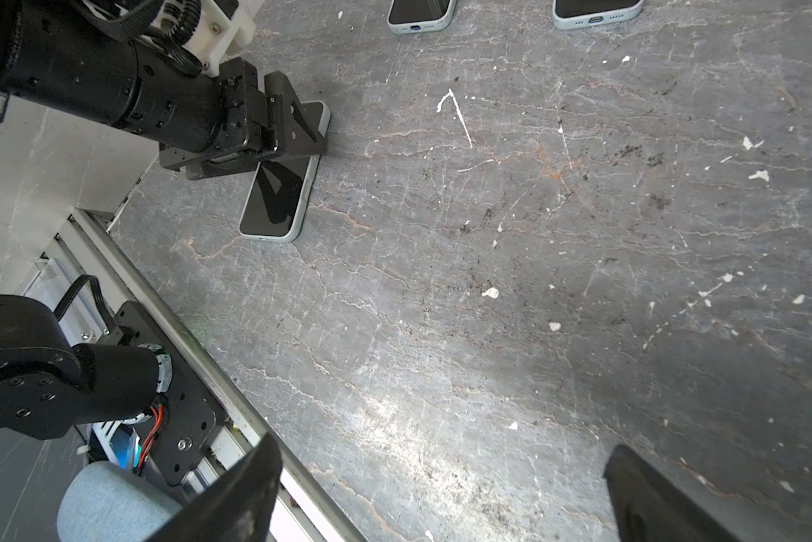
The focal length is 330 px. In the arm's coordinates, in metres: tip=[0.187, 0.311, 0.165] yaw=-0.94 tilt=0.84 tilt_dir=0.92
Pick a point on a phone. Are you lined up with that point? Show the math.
Phone: at (277, 192)
Going straight down, the gripper lands at: (505, 416)
Error right in the picture ≈ -0.219 m
Error up in the picture ≈ 0.200 m
Picture right, in the arm's axes = (cos(yaw), sin(yaw)) = (cos(-0.94), sin(-0.94)) = (0.590, -0.808)
Picture up, in the arm's axes = (-sin(yaw), cos(yaw)) = (0.808, 0.590)
Move = error right × picture right + error up × picture up = -0.219 × (0.590, -0.808) + 0.200 × (0.808, 0.590) = (0.032, 0.295) m
New position = tip + move = (0.187, 0.311) + (0.032, 0.295) = (0.219, 0.606) m
Length of the move = √(0.032² + 0.295²) = 0.297 m
Lined up (within 0.02 m)? 0.297 ≥ 0.02, so no
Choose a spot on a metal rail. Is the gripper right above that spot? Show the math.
Metal rail: at (160, 301)
Going straight down, the gripper lands at: (505, 416)
Error right in the picture ≈ -0.378 m
Error up in the picture ≈ 0.108 m
Picture right, in the arm's axes = (cos(yaw), sin(yaw)) = (cos(-0.94), sin(-0.94)) = (0.590, -0.808)
Picture up, in the arm's axes = (-sin(yaw), cos(yaw)) = (0.808, 0.590)
Move = error right × picture right + error up × picture up = -0.378 × (0.590, -0.808) + 0.108 × (0.808, 0.590) = (-0.136, 0.369) m
New position = tip + move = (0.187, 0.311) + (-0.136, 0.369) = (0.051, 0.680) m
Length of the move = √((-0.136)² + 0.369²) = 0.393 m
Lined up (within 0.02 m)? 0.393 ≥ 0.02, so no
